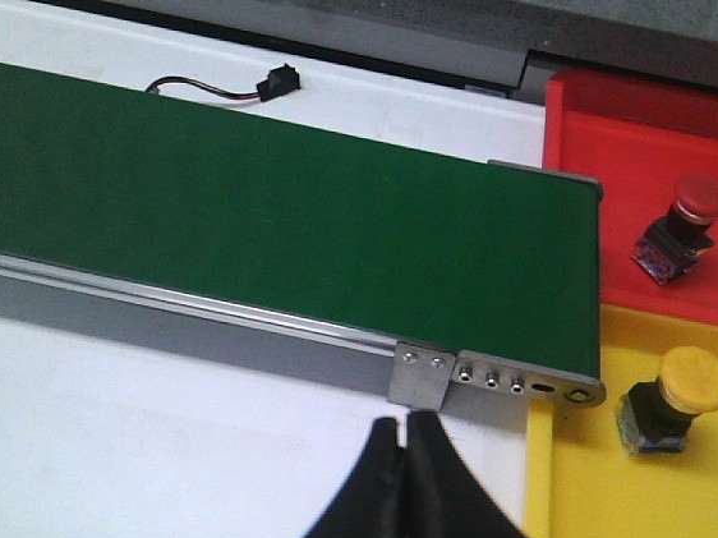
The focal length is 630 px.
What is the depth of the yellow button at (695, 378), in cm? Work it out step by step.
Physical size ≈ 3.6 cm
Edge pixels: (695, 348), (695, 413)
Size in the image = 413 − 348 = 65 px
Depth = focal length × physical size ÷ size in the image = 630 × 3.6 ÷ 65 = 34.9 cm
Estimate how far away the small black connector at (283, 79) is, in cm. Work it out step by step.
Physical size ≈ 3.9 cm
Edge pixels: (256, 91), (298, 74)
Size in the image = √((298 − 256)² + (91 − 74)²) = 45 px
Depth = focal length × physical size ÷ size in the image = 630 × 3.9 ÷ 45 = 54.6 cm
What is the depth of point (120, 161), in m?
0.39
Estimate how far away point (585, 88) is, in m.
0.55
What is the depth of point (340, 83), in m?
0.56
